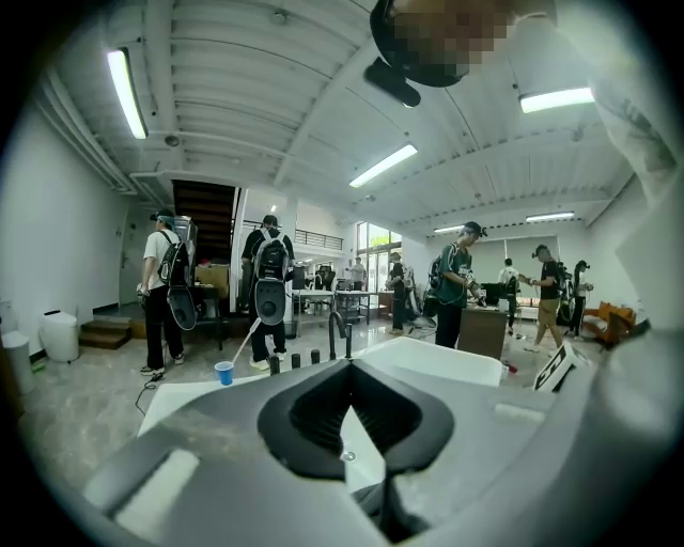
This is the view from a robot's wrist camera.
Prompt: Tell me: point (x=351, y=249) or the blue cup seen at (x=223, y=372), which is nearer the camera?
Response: The blue cup seen at (x=223, y=372).

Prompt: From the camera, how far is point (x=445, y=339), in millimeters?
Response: 1738mm.

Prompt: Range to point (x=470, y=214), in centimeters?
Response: 312.7cm.

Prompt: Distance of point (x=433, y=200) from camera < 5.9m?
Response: Yes.

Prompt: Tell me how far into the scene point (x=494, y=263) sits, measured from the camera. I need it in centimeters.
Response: 382.5cm.

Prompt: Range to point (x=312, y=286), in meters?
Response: 3.424m.

